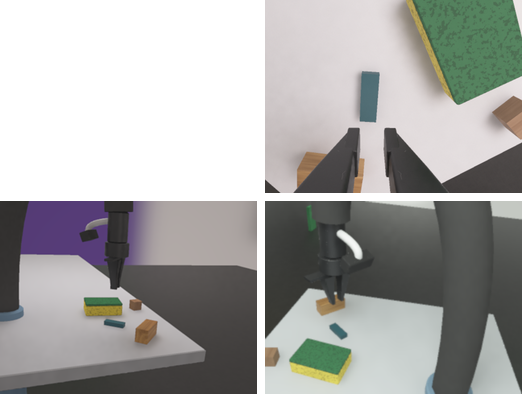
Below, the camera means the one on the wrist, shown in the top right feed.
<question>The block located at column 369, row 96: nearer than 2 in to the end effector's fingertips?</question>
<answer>No</answer>
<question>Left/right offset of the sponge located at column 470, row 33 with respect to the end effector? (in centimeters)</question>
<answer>7.9 cm right</answer>
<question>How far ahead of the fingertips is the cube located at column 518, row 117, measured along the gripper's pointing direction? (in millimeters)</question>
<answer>69 mm</answer>
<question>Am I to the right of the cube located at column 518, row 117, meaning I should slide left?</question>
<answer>No</answer>
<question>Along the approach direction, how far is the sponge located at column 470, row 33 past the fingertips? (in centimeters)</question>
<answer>6.1 cm</answer>
